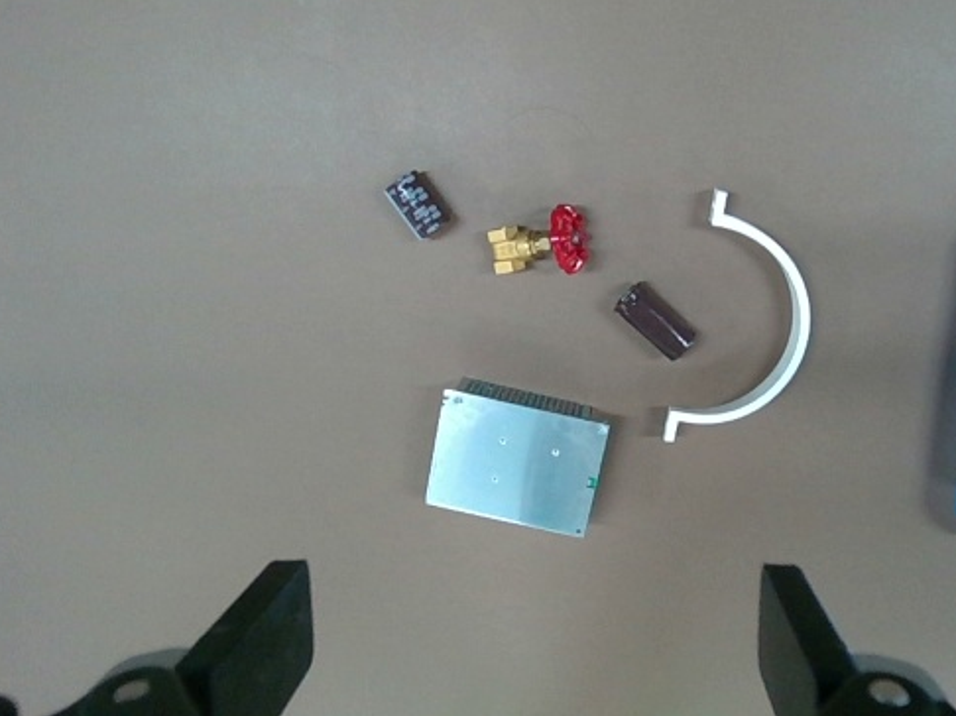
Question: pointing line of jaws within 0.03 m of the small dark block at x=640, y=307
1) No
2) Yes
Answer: 1

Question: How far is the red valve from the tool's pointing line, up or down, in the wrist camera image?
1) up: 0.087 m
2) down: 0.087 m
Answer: 1

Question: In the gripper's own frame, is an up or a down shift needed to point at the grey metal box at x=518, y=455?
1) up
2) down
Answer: 2

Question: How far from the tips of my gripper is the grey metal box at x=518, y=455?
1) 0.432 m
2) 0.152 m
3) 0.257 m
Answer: 1

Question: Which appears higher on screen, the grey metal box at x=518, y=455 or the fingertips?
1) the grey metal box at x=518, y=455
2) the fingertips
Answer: 1

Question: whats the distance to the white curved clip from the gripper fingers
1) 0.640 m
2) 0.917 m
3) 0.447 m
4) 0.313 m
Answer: 3

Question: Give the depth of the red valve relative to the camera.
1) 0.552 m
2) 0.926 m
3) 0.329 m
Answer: 1

